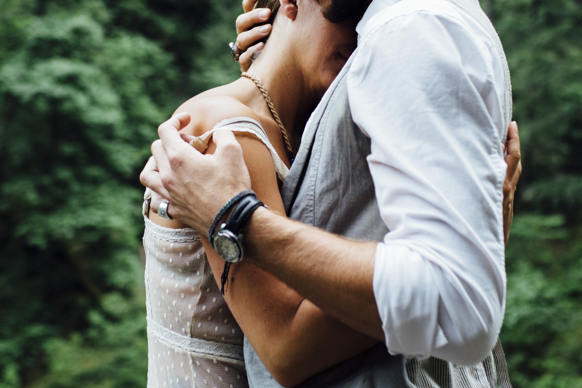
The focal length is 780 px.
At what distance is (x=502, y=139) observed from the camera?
1226mm

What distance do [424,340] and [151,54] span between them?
13362 millimetres

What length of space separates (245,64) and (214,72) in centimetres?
1084

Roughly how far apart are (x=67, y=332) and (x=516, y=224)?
7.29 meters

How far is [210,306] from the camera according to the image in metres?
1.46

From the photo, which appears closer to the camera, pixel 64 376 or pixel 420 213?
pixel 420 213

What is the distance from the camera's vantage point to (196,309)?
4.82 feet

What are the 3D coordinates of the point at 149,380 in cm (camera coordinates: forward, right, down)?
(153, -27, 35)

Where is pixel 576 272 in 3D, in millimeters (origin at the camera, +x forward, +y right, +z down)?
(11878, 4222, 1136)

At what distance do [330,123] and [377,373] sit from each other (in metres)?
0.40

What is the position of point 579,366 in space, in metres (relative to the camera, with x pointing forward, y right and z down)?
(10.85, 3.84, 2.28)

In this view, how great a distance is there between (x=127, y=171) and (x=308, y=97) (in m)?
11.6

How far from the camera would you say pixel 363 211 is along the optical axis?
4.16ft

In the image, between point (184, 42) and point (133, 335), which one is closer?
point (133, 335)

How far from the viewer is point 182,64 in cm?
1560

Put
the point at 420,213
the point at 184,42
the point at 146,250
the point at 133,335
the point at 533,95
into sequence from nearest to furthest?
1. the point at 420,213
2. the point at 146,250
3. the point at 533,95
4. the point at 133,335
5. the point at 184,42

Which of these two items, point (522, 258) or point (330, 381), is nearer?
point (330, 381)

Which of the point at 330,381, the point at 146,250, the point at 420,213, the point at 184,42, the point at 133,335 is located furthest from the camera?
the point at 184,42

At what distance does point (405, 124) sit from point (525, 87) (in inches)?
348

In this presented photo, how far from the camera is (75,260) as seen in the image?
13102mm

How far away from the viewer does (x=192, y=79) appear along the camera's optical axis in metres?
13.9

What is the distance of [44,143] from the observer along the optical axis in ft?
42.1

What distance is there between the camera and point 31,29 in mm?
12183
